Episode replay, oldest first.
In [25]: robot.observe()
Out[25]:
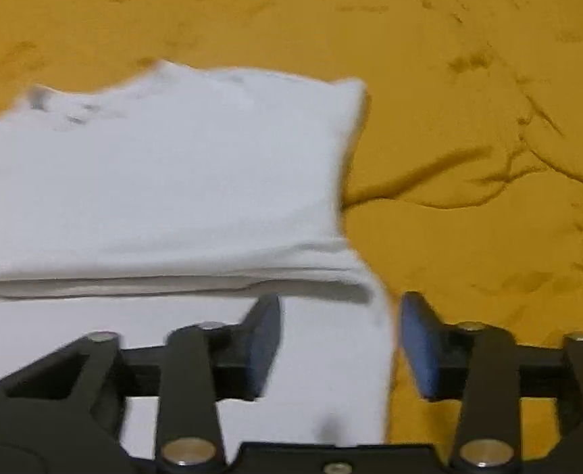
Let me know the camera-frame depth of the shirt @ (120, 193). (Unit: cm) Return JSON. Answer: {"result_cm": 36.2}
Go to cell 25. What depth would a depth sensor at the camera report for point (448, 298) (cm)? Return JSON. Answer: {"result_cm": 23.8}
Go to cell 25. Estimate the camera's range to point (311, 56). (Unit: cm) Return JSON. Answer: {"result_cm": 47.6}
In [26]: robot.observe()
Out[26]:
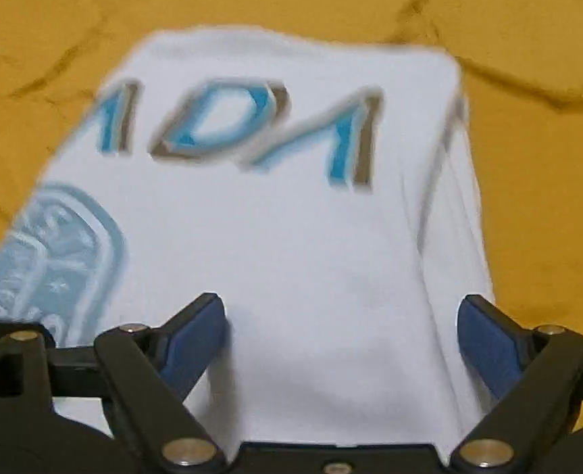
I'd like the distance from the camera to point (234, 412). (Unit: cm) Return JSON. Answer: {"result_cm": 13.2}
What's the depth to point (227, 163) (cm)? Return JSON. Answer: {"result_cm": 22.8}
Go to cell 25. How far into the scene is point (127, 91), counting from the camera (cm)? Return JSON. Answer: {"result_cm": 48.5}
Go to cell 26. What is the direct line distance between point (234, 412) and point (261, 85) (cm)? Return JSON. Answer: {"result_cm": 19.2}
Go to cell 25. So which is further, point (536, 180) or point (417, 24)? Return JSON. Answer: {"result": "point (417, 24)"}
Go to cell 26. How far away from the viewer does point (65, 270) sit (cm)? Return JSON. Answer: {"result_cm": 19.2}
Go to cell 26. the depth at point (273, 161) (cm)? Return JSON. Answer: {"result_cm": 22.1}
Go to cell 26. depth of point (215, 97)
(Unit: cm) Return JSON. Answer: {"result_cm": 27.1}
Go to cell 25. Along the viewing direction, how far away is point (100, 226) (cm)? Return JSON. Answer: {"result_cm": 33.6}
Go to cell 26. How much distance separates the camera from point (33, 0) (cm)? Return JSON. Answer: {"result_cm": 63.3}
